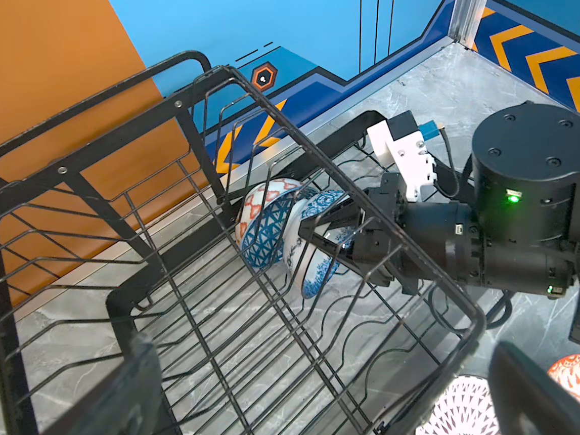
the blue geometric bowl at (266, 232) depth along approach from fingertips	24.5cm
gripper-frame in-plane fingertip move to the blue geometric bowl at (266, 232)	left 6.3cm, down 14.0cm
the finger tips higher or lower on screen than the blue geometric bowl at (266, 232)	lower
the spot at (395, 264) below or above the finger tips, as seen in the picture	above
